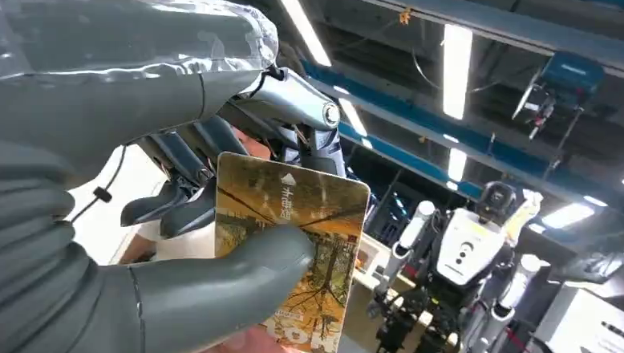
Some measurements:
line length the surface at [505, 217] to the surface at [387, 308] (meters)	0.83
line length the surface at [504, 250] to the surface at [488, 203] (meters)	0.28
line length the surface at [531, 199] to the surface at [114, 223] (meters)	1.91
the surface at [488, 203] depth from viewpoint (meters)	1.94
